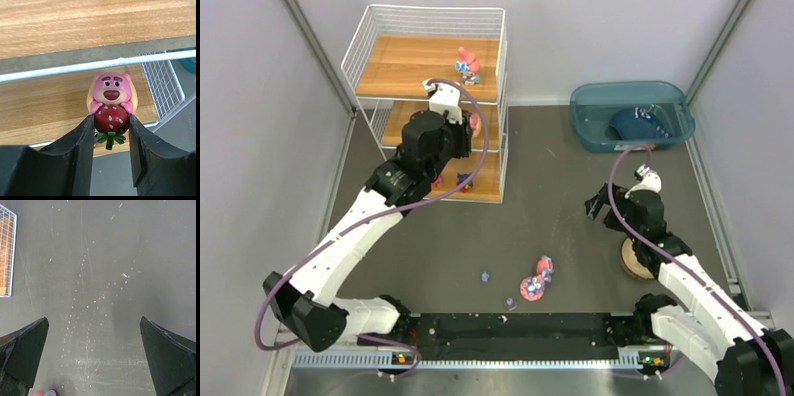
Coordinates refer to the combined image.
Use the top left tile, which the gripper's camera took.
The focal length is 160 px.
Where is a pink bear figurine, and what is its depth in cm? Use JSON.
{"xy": [110, 92], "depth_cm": 14.7}
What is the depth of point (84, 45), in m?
0.067
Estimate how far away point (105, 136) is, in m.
0.134
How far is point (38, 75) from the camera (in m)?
0.074
